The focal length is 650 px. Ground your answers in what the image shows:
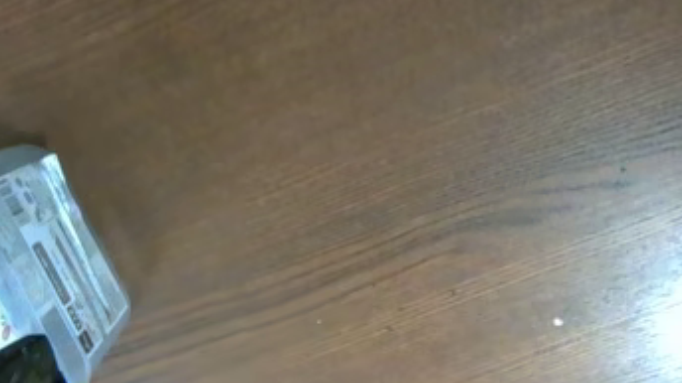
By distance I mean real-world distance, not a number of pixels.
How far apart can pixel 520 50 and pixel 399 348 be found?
0.576 feet

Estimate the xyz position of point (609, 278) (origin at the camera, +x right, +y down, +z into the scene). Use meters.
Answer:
(0.147, 0.047, 0.350)

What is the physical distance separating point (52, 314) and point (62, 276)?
0.073ft

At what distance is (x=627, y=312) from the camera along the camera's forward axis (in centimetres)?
35.4

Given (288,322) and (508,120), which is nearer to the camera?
(508,120)

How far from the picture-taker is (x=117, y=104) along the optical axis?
0.338 meters

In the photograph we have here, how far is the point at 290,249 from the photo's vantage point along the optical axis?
354 millimetres

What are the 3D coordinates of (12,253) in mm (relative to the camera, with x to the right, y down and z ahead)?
(-140, 26, 282)

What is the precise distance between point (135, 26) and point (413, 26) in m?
0.142

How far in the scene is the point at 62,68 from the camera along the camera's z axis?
33.5 cm

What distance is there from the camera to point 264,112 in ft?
1.099

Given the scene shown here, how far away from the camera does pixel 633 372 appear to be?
364mm

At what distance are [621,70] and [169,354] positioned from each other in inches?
11.42

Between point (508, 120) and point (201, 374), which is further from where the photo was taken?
point (201, 374)

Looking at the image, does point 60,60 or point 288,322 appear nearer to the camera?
point 60,60

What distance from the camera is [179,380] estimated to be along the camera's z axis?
1.245 feet

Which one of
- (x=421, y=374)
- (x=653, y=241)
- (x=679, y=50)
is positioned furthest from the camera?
(x=421, y=374)

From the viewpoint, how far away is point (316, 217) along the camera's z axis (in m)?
0.349

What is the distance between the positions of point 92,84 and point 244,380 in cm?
18.3

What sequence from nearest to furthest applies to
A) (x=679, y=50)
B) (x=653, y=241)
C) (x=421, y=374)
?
1. (x=679, y=50)
2. (x=653, y=241)
3. (x=421, y=374)

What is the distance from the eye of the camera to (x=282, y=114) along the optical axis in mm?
335

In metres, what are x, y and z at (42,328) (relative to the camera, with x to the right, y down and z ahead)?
(-0.127, 0.058, 0.284)

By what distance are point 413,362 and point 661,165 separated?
0.172 m
